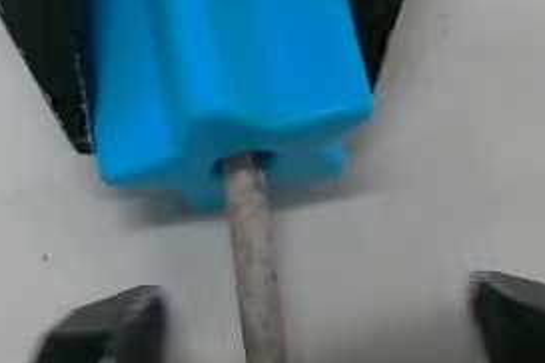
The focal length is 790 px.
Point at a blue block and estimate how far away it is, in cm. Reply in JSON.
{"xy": [220, 14], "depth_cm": 8.7}
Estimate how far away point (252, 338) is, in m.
0.09
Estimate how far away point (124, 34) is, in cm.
9.5
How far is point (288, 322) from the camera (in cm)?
10.2
